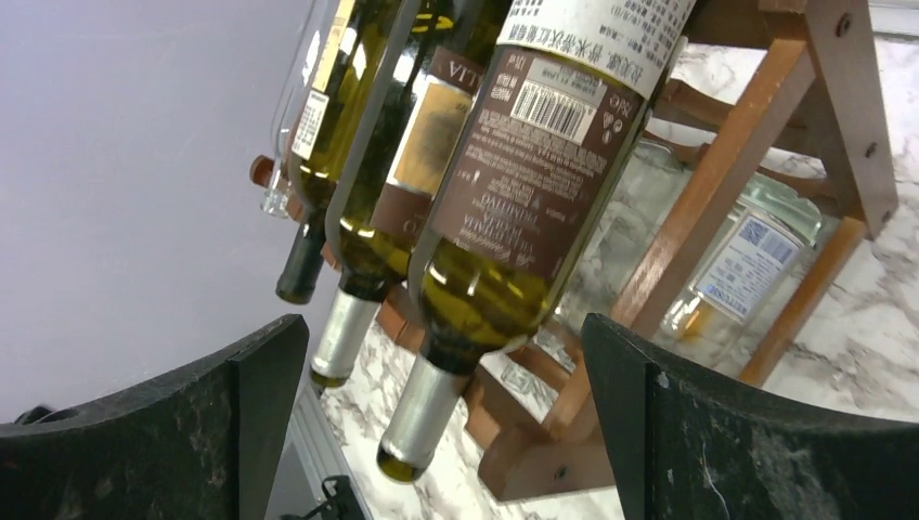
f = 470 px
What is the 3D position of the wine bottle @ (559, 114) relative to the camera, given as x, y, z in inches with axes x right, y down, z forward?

(1.4, -2.1, 6.7)

